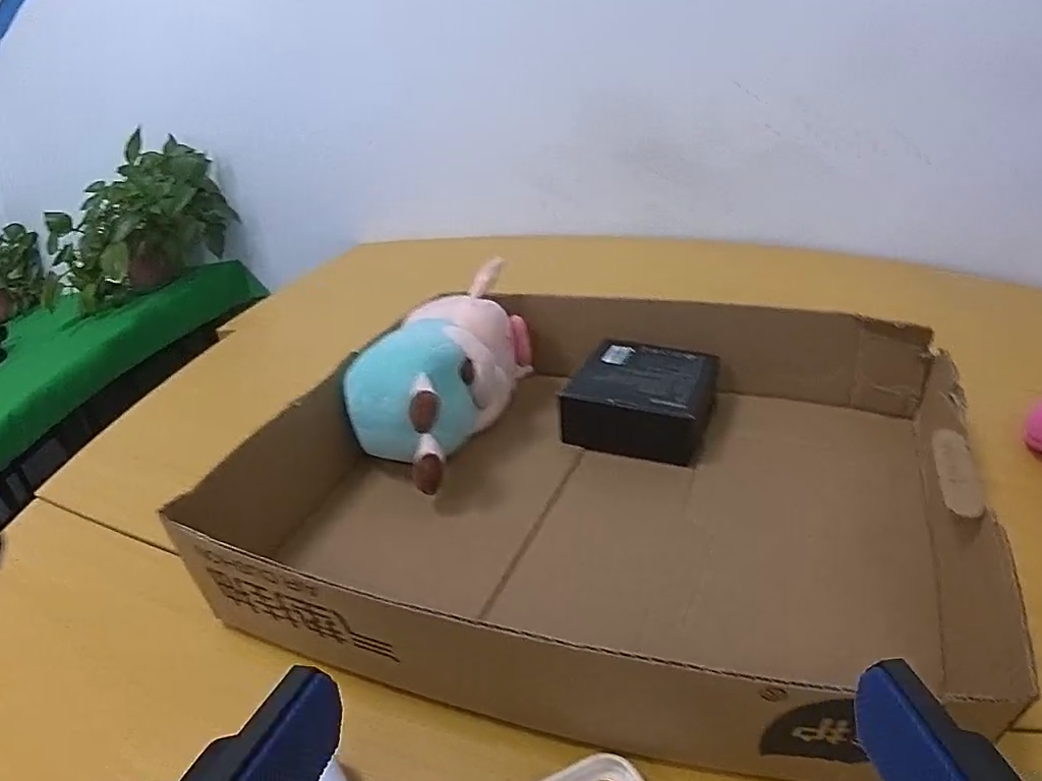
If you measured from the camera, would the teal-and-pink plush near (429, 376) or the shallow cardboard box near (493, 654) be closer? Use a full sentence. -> Of the teal-and-pink plush near (429, 376) and the shallow cardboard box near (493, 654), nearest the camera position is the shallow cardboard box.
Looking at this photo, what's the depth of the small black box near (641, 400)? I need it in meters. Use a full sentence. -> In this image, the depth of the small black box near (641, 400) is roughly 0.429 meters.
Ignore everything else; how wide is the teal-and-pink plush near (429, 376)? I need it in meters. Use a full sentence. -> The span of the teal-and-pink plush near (429, 376) from edge to edge is 0.105 meters.
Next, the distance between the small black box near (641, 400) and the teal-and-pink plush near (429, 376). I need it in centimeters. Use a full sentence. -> A straight line from the small black box near (641, 400) to the teal-and-pink plush near (429, 376) would be 14.5 centimeters long.
